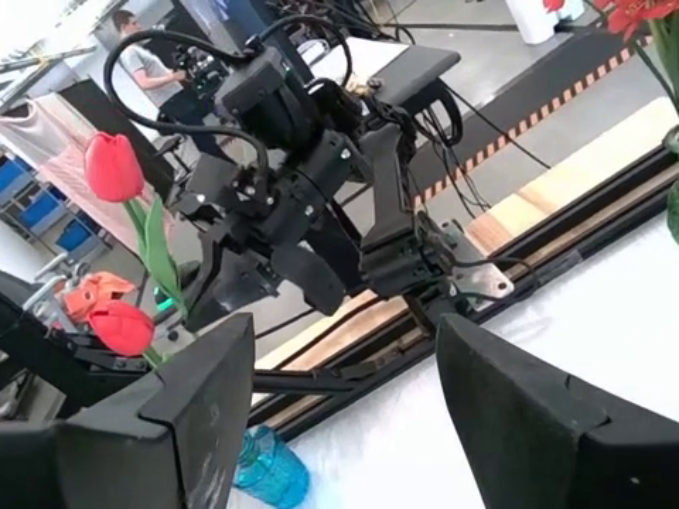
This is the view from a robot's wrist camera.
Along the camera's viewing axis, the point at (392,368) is 54.3 centimeters out.
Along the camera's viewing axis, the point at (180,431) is 5.8 centimeters out.
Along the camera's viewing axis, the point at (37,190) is 432.3 centimeters out.
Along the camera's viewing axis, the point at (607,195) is 55.0 centimeters out.
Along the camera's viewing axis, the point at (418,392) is 51.7 centimeters out.
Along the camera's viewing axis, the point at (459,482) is 42.1 centimeters out.
